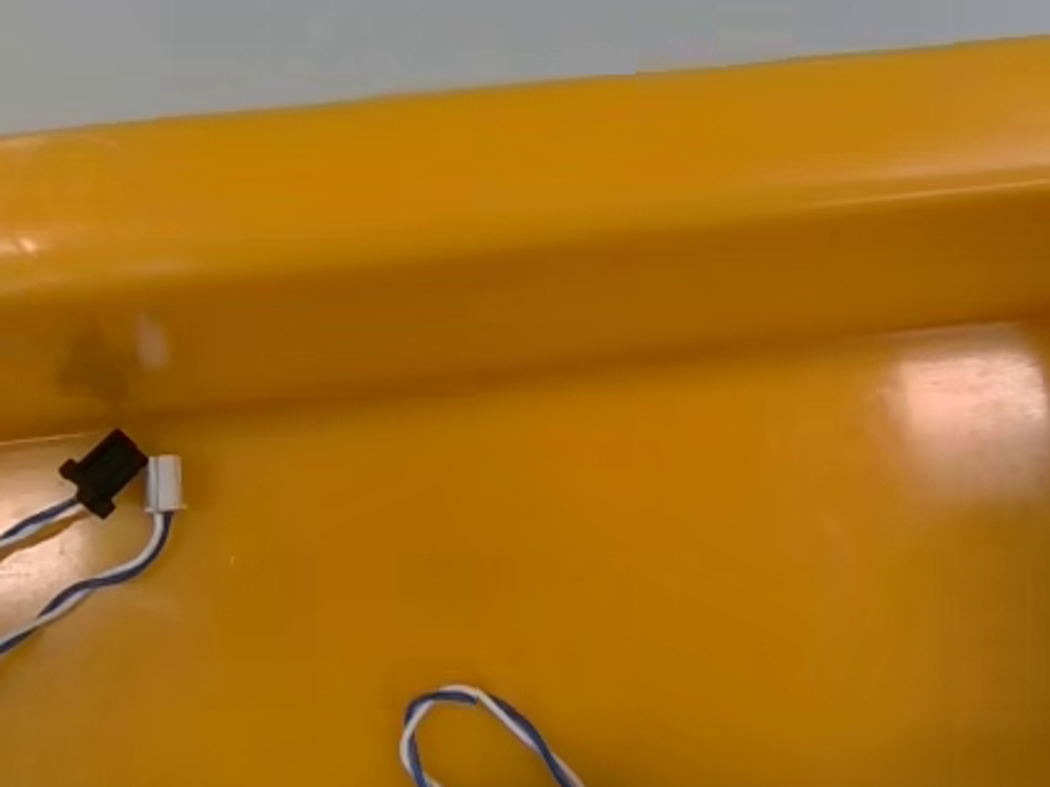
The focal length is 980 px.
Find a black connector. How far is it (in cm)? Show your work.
Position in the image: (103, 475)
Edges: (76, 500), (134, 442)
Size in pixels = √((134 - 76)² + (500 - 442)²) = 82 px
Real size ≈ 1.1 cm
Distance from the camera = focal length · real size / size in pixels = 980 · 1.1 / 82 = 13.1 cm
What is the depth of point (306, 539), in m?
0.147
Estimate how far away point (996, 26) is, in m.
0.165
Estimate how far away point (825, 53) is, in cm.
16.3
